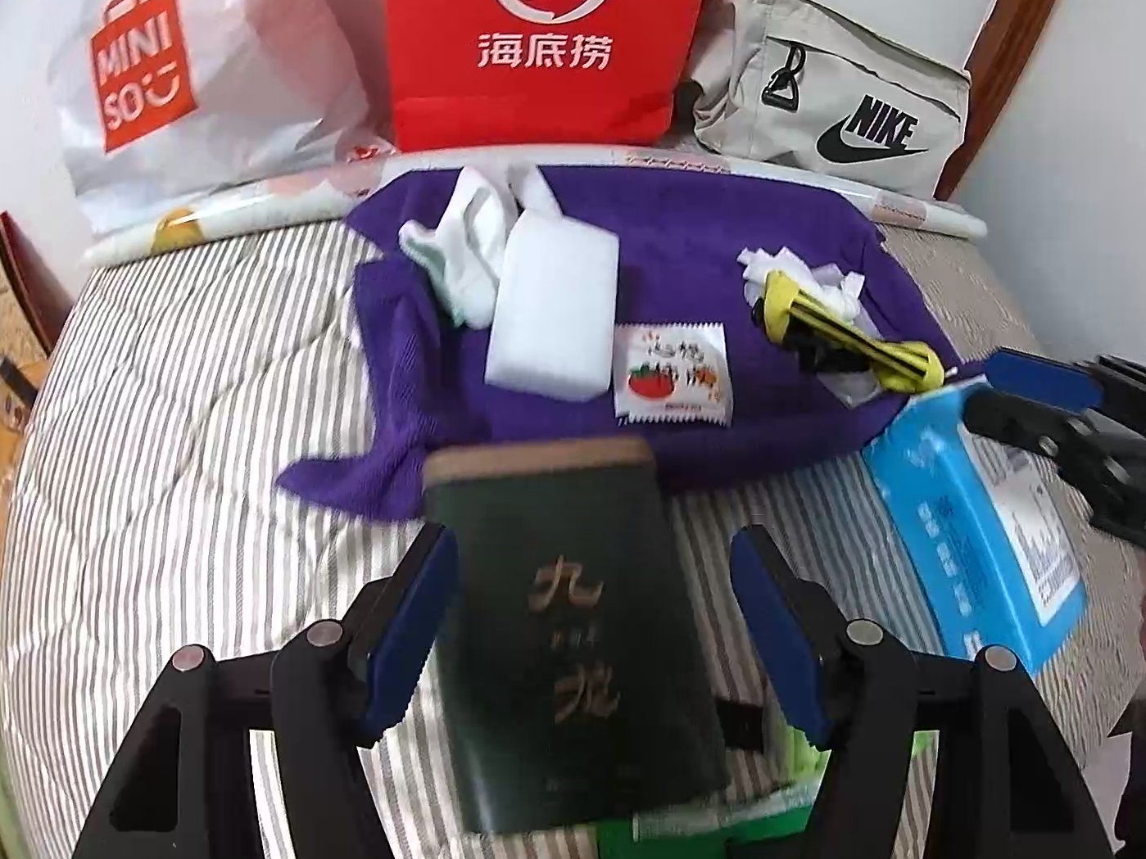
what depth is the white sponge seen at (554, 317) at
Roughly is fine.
The camera is 21 cm from the white sponge seen at (554, 317).
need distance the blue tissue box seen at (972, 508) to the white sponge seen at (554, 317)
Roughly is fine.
About 21 cm apart.
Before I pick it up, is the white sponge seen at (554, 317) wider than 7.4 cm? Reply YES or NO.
NO
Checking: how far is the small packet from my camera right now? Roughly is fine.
Approximately 25 cm.
